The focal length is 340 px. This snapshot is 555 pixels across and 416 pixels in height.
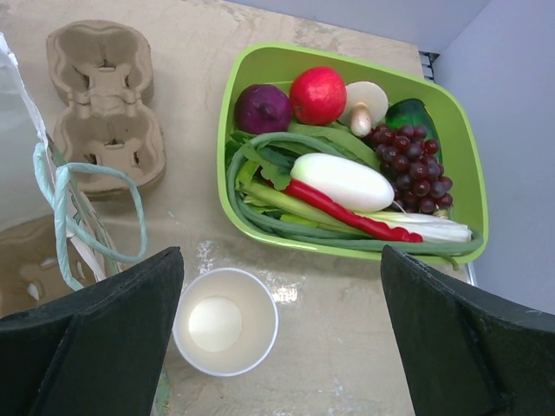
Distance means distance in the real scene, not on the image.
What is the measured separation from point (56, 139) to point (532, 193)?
59.6 centimetres

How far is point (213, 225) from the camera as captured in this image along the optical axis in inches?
16.77

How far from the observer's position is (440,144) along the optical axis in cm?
49.3

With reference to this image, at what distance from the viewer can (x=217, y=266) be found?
1.347 feet

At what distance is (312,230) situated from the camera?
39.9 cm

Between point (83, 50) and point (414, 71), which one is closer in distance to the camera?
point (83, 50)

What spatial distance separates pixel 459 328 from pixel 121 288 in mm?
89

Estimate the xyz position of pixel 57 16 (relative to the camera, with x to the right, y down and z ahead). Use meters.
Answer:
(-0.312, -0.271, 0.464)

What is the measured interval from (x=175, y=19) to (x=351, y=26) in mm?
307

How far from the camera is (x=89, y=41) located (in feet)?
1.299

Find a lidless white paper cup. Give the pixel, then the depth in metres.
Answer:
(225, 321), 0.384 metres

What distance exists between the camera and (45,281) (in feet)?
1.165

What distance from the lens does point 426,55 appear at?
68.0cm

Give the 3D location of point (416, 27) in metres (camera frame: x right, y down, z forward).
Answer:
(0.243, -0.342, 0.621)

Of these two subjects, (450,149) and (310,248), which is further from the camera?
(450,149)

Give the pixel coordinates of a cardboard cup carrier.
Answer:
(104, 95)

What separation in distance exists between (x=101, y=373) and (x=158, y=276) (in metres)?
0.039

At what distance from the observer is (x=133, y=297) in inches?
3.91

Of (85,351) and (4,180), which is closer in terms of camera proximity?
(85,351)
